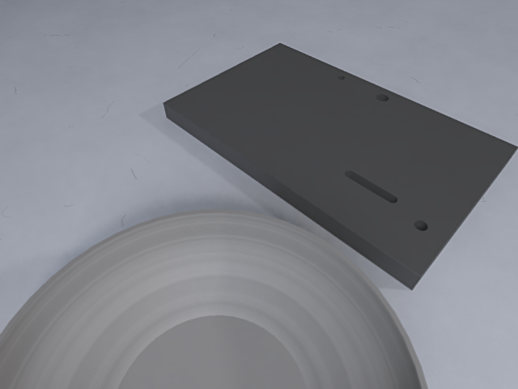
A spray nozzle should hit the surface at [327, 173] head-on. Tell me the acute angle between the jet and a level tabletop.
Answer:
90°.
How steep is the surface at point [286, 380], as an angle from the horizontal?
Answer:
0°.
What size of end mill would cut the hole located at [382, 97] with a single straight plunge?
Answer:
0.01 m.
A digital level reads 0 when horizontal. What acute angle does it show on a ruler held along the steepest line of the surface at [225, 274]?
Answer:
36°.
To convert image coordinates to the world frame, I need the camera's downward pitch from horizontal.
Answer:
49°.
